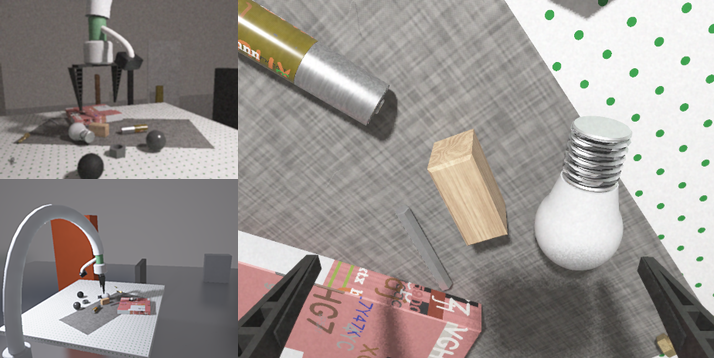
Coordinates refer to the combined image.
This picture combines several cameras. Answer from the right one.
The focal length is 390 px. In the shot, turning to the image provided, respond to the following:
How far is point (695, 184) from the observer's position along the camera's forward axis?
0.667ft

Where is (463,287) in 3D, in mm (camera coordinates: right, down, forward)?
(-8, 68, 244)

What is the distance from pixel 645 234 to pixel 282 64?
7.94 inches

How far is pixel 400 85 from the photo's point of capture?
0.586ft

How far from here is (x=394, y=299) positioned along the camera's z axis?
0.745ft

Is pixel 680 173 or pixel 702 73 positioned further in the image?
pixel 680 173

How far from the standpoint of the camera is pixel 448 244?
0.227m

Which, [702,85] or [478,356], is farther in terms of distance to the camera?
[478,356]

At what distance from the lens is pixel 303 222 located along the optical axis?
0.725 ft

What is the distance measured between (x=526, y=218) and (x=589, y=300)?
0.078m

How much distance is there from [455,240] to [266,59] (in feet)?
0.431

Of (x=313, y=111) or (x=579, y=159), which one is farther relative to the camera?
(x=313, y=111)

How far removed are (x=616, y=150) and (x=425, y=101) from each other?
88 millimetres

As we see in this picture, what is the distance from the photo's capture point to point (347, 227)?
0.729 feet

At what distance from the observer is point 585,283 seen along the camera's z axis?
0.788ft

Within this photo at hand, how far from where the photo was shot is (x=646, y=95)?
0.590 ft

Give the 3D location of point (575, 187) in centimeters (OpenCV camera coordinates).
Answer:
(4.3, 0.4, 16.9)
